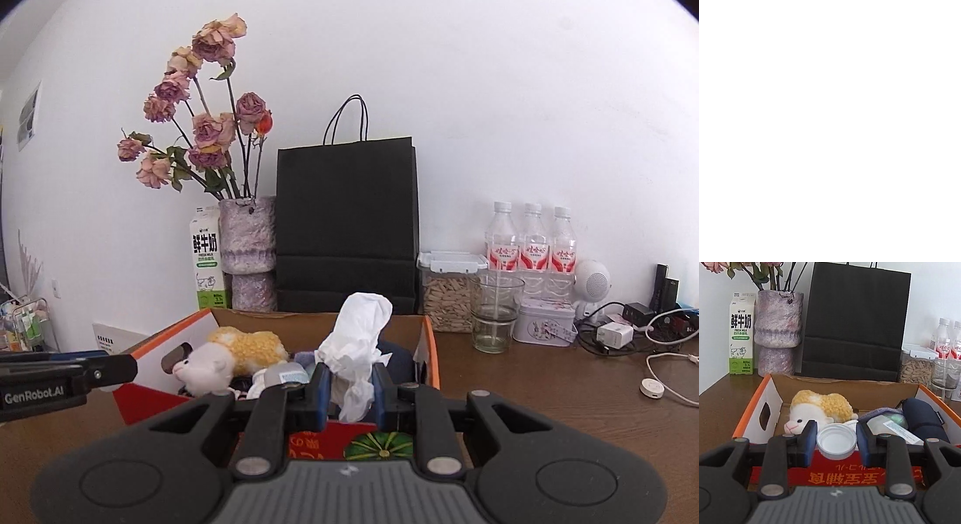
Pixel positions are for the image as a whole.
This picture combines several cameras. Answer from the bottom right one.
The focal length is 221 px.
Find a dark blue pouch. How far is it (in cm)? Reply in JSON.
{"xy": [923, 420], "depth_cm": 31.6}
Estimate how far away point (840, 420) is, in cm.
34.8
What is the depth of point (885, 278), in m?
0.505
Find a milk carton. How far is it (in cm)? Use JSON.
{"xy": [742, 336], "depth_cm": 56.2}
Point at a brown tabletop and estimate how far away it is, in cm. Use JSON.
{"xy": [701, 422], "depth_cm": 34.3}
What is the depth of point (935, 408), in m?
0.386
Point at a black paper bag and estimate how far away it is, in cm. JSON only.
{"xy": [857, 322], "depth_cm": 53.9}
